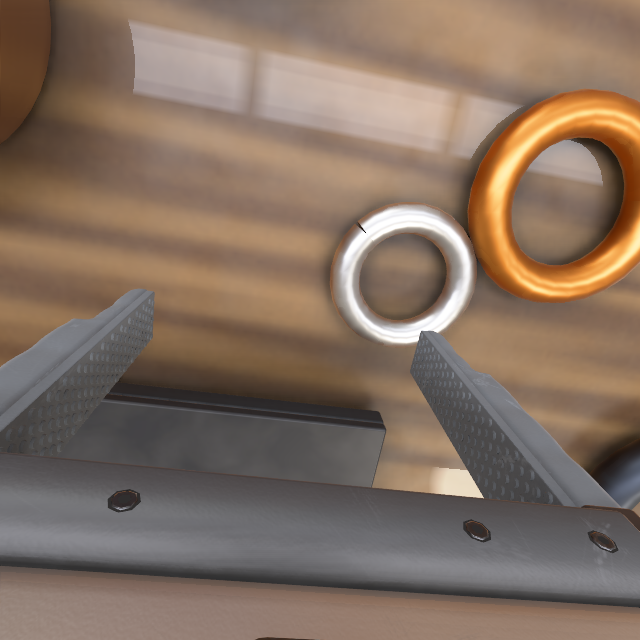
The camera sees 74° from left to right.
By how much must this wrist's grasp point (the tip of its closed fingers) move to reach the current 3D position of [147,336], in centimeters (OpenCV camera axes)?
(-6.4, 0.1, -1.4)

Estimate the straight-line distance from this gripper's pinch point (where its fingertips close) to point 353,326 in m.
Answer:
0.060

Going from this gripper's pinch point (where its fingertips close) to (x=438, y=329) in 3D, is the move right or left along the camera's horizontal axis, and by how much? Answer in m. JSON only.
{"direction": "right", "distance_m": 0.088}

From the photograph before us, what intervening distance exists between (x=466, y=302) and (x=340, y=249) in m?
0.084

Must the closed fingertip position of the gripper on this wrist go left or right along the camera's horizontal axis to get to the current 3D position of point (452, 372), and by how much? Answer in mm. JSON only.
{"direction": "right", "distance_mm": 68}

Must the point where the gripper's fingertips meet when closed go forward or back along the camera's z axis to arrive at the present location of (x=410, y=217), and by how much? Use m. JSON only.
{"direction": "forward", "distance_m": 0.027}

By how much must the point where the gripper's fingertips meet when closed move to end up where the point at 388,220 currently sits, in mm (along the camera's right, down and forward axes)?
(53, -62, 27)

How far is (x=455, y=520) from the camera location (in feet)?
0.243

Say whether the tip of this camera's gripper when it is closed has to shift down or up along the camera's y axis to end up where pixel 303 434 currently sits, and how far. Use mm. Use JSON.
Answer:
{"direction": "down", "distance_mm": 64}

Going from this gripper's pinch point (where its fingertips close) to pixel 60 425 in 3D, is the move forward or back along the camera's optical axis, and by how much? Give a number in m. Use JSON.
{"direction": "back", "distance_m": 0.090}

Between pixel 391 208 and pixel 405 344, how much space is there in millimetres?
83

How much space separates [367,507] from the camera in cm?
7.3

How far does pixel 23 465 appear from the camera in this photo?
69 millimetres

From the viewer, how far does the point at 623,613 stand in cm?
6.2

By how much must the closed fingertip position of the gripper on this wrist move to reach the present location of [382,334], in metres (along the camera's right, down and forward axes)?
(0.053, 0.002, 0.050)

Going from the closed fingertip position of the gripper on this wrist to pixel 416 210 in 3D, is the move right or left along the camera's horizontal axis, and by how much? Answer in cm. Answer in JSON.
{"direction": "right", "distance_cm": 6.9}

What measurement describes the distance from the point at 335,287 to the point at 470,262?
80 millimetres

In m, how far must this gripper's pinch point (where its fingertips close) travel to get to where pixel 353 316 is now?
0.057

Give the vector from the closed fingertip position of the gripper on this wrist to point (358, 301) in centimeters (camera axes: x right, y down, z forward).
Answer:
(3.8, -1.8, 4.3)

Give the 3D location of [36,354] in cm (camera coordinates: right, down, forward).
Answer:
(-8.3, 1.0, 12.3)
